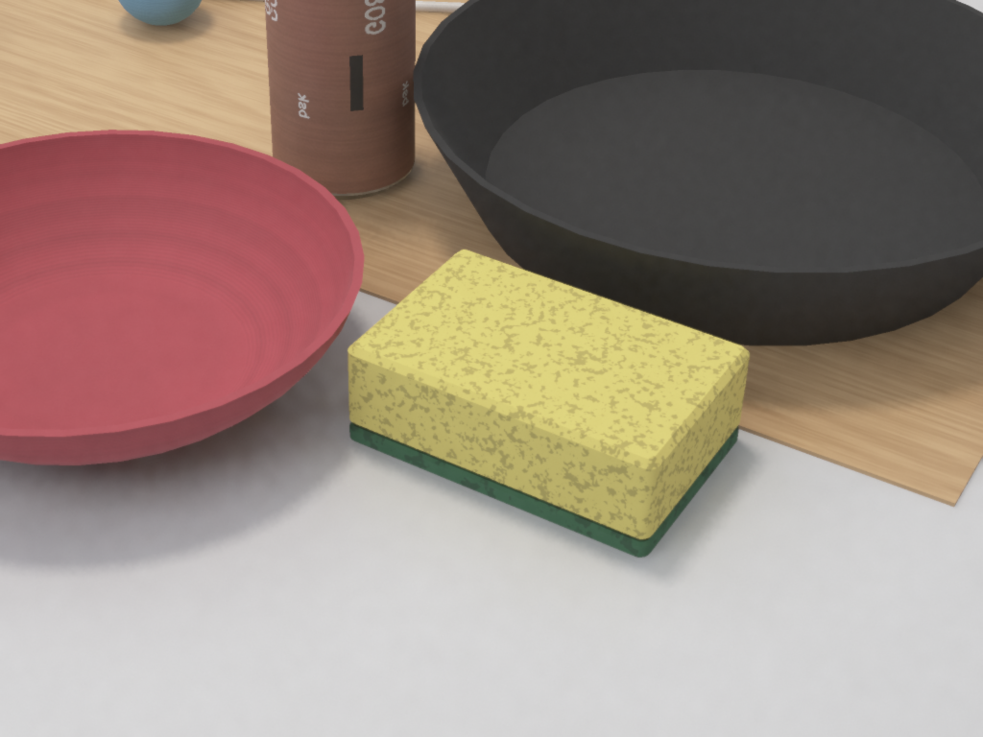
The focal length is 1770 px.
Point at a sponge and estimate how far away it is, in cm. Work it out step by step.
Position in the image: (548, 399)
Edges: (376, 323), (718, 463)
Size in the image = √((718 − 376)² + (463 − 323)²) = 370 px
Physical size ≈ 11.0 cm
Distance from the camera = focal length × physical size ÷ size in the image = 1770 × 11.0 ÷ 370 = 52.6 cm
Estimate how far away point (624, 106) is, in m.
0.70
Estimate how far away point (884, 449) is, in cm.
54.1
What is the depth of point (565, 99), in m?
0.71
